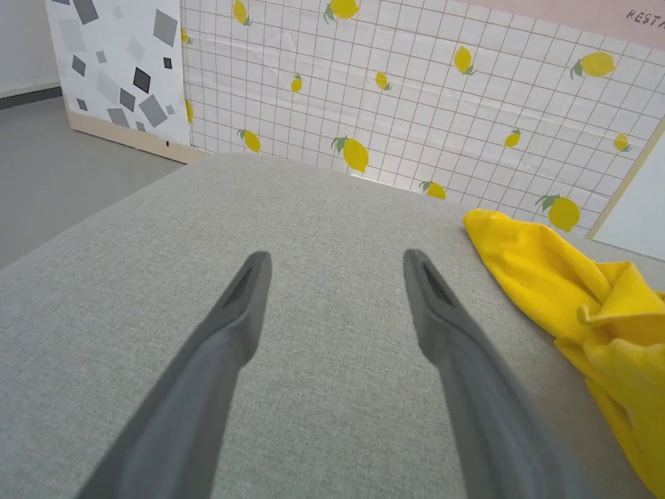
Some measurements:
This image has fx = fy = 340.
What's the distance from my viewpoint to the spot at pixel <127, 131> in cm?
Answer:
118.4cm.
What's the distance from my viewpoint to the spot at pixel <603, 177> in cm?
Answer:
83.6cm.
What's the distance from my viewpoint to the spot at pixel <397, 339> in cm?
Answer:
25.5cm.
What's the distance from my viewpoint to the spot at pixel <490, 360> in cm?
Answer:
6.7cm.
